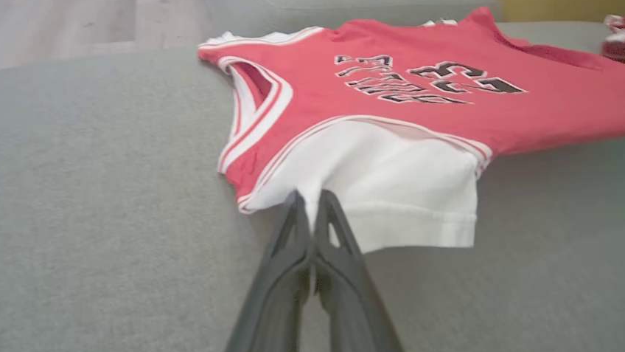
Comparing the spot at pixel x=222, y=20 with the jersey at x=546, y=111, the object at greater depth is the spot at pixel x=222, y=20.
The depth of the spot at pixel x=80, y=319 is 192 mm.
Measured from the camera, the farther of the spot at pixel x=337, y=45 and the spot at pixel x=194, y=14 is the spot at pixel x=194, y=14.
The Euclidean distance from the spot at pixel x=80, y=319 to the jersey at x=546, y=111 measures 343 mm.
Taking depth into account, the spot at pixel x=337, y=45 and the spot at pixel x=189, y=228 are 275 mm apart.
